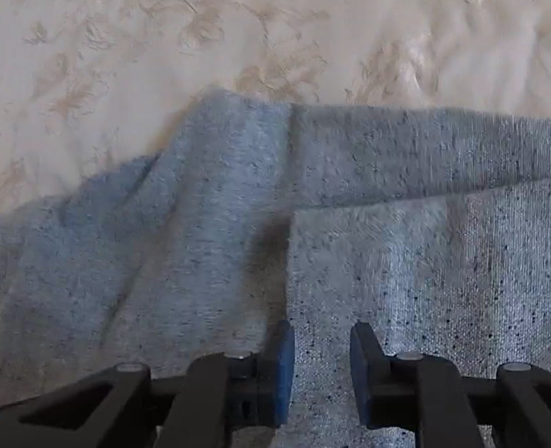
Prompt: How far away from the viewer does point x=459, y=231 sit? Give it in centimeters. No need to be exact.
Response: 22 centimeters

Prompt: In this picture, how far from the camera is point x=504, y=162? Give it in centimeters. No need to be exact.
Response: 21 centimeters

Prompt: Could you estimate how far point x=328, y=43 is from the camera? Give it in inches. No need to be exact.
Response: 12 inches

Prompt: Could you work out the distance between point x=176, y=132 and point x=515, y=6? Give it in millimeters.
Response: 224 millimeters

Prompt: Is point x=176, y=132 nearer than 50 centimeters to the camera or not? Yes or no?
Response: Yes

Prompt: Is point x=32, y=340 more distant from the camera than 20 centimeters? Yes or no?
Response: Yes

